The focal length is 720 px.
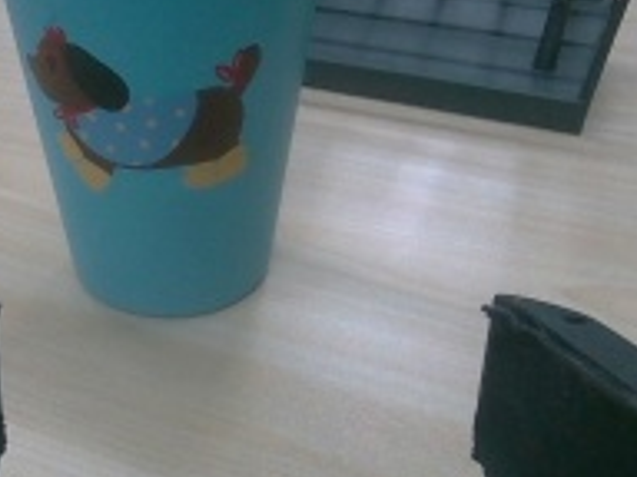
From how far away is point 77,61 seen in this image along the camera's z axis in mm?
149

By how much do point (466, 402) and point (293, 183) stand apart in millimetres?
111

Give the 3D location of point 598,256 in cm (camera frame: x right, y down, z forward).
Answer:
(8.2, 0.6, 23.6)

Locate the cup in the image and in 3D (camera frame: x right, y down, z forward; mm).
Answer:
(157, 94), at (-35, -31, 153)

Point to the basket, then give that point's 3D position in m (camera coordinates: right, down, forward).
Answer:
(476, 1), at (0.066, -0.104, 0.345)

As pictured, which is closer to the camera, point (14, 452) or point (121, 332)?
point (14, 452)

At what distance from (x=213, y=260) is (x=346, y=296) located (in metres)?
0.04

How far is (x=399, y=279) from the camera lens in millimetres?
218

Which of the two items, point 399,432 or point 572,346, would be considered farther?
point 399,432

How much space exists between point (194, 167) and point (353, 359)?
0.06 m

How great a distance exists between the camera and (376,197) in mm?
258

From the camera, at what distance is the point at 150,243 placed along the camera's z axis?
0.586 ft

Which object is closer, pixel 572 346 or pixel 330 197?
pixel 572 346

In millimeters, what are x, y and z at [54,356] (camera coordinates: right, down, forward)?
(-69, 31, 178)

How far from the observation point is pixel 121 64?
0.486 feet

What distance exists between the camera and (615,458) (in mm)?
77

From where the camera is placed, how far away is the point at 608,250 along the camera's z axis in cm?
24.0

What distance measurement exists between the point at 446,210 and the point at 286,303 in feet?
0.24

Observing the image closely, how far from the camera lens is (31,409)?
0.16 meters
